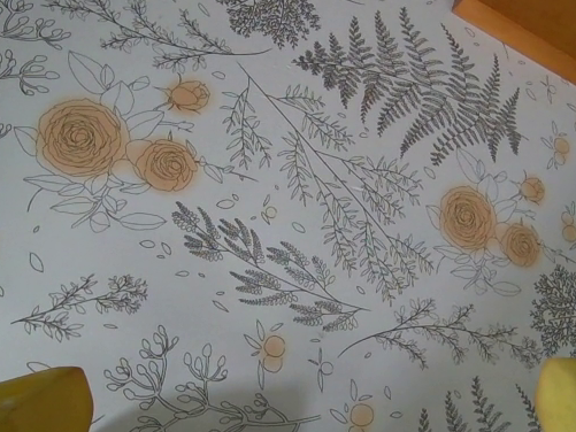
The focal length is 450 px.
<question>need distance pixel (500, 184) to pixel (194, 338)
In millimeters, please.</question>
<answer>My estimate is 206 mm.</answer>
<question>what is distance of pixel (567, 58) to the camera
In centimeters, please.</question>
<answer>29.7 cm from the camera.</answer>
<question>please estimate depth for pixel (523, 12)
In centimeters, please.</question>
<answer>Pixel (523, 12) sits about 29.2 cm away.</answer>
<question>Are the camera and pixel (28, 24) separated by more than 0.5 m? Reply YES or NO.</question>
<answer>NO</answer>
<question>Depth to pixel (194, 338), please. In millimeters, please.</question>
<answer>212 mm.</answer>
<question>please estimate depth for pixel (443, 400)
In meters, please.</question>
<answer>Roughly 0.239 m from the viewpoint.</answer>
